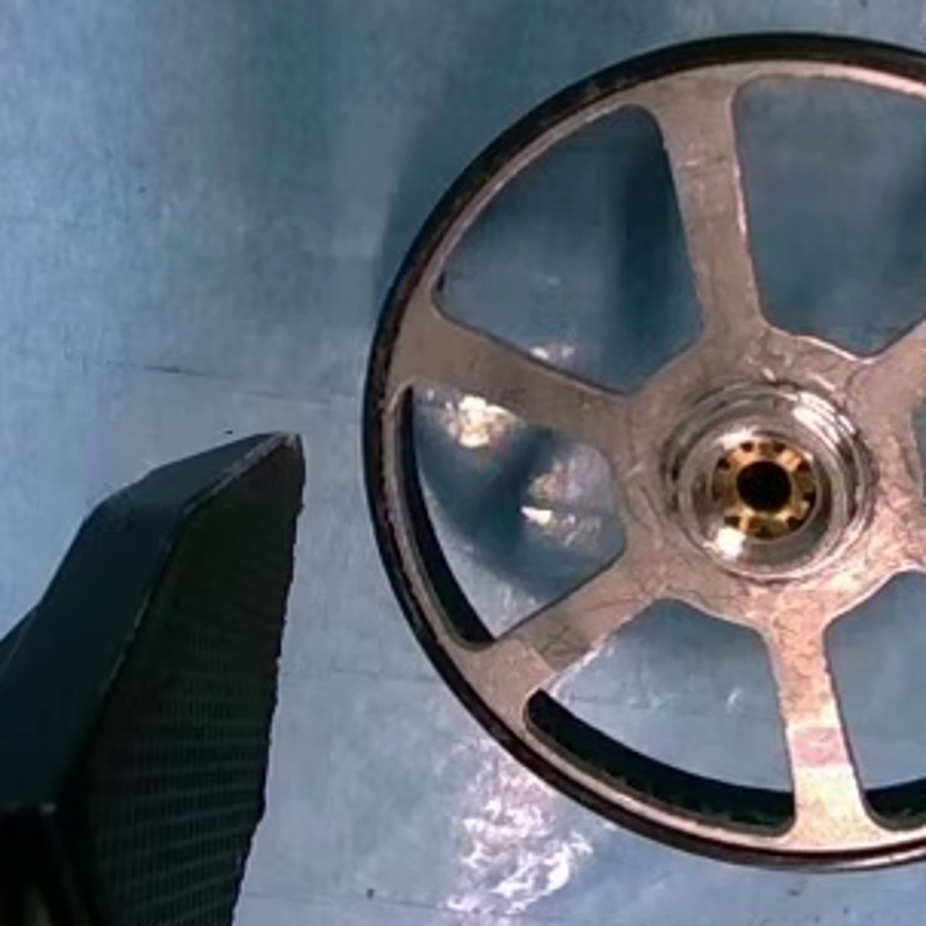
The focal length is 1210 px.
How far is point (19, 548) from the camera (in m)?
0.143
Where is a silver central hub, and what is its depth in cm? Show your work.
Location: (765, 472)
Edges: (670, 481), (866, 481)
Size in the image = 866 - 670 = 196 px
True size ≈ 1.7 cm
Distance from the camera = focal length × true size / size in the image = 1210 × 1.7 / 196 = 10.5 cm
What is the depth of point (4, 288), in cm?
13.4
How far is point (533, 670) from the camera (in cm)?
12.1
